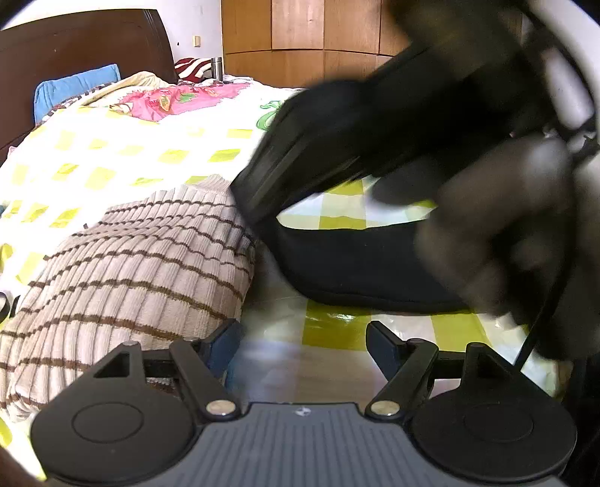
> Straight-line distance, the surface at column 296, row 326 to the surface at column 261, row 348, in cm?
3.3 centimeters
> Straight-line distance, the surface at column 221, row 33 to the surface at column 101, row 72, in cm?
162.1 centimeters
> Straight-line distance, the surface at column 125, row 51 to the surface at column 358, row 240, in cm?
121.9 centimeters
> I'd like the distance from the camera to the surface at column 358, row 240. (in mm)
273 millimeters
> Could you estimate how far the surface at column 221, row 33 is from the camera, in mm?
1661 millimeters
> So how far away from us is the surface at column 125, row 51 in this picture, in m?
0.714 meters
